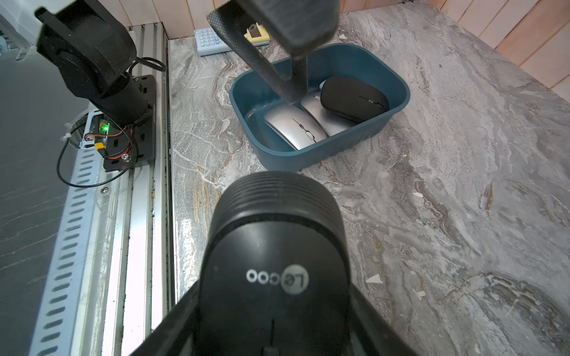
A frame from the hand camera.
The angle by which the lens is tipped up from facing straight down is 30 degrees.
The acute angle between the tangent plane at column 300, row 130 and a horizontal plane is 8 degrees.
